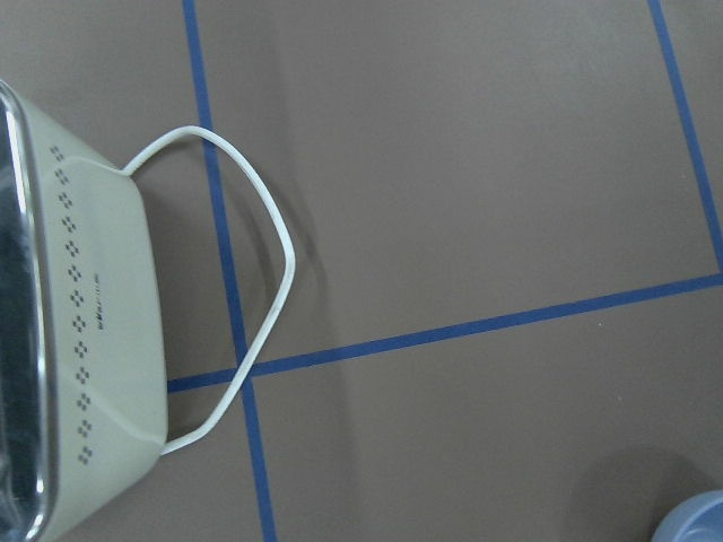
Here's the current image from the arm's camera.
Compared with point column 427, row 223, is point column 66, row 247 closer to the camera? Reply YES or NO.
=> YES.
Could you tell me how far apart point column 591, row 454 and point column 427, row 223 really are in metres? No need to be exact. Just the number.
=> 0.22
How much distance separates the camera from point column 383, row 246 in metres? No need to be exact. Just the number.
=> 0.43
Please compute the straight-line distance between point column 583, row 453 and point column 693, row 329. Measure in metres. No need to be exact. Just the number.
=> 0.14
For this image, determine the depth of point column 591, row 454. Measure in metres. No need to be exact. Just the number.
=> 0.41
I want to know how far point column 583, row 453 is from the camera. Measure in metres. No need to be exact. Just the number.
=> 0.41
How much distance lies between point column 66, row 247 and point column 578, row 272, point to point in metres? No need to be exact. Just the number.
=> 0.37
